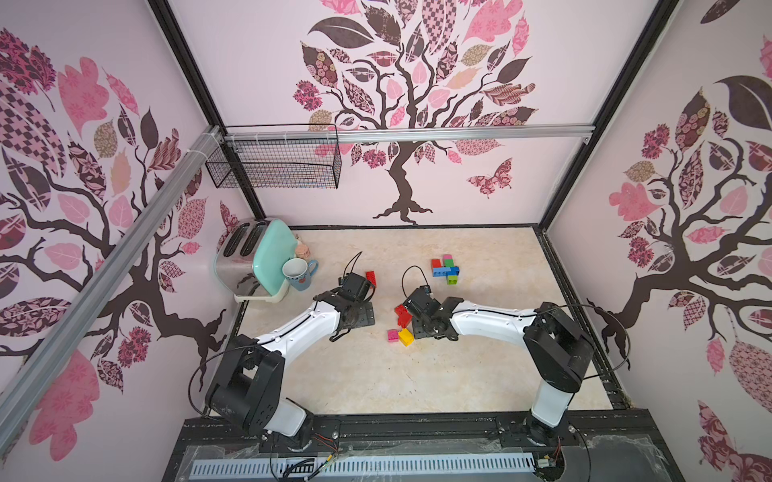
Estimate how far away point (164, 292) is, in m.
0.724
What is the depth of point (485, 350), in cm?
89.4
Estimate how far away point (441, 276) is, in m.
1.073
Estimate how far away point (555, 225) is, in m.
1.231
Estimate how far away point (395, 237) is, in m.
1.215
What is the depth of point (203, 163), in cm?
81.2
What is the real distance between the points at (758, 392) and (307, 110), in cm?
123.4
